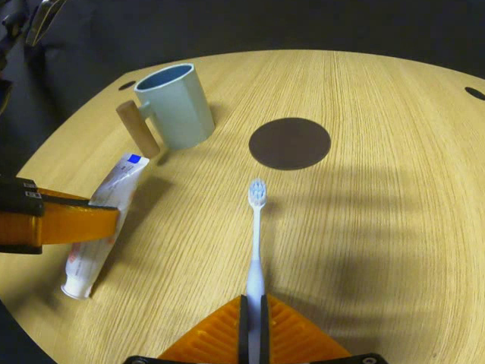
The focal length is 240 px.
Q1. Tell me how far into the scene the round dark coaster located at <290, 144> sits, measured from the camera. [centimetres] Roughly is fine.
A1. The camera is 27 centimetres from the round dark coaster located at <290, 144>.

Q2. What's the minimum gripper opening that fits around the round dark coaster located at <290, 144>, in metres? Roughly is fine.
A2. Around 0.10 metres across.

